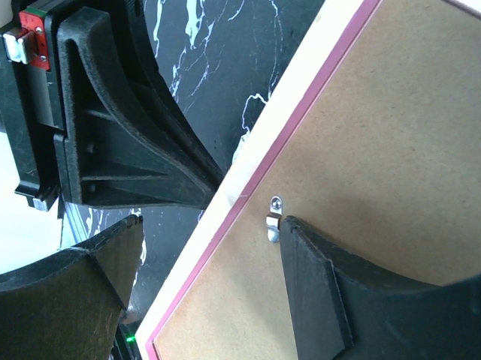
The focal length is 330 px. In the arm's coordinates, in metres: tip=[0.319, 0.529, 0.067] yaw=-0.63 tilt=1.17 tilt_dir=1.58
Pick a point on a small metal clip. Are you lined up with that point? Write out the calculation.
Small metal clip: at (273, 220)
Going straight down, the gripper lands at: (262, 215)
Offset right in the image ~ 0.009 m
Offset up in the image ~ -0.002 m
Image right, in the arm's axes = (cos(yaw), sin(yaw)) = (cos(-0.63), sin(-0.63)) = (0.808, -0.589)
Image up, in the arm's axes = (-sin(yaw), cos(yaw)) = (0.589, 0.808)
Move = offset right * image right + offset up * image up = 0.009 * (0.808, -0.589) + (-0.002) * (0.589, 0.808) = (0.006, -0.007) m
Target = tip + move = (0.319, 0.529) + (0.006, -0.007) = (0.325, 0.522) m
Distance to move = sqrt(0.006**2 + (-0.007)**2) = 0.009 m
Lined up (within 0.02 m)? 0.009 < 0.02, so yes
